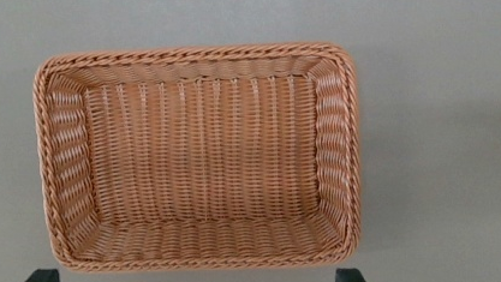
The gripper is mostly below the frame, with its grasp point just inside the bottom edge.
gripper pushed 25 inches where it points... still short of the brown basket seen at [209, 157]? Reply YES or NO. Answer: NO.
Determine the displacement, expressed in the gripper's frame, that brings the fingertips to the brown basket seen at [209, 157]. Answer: 0.5 inches left, 1.4 inches down, 15.4 inches forward.
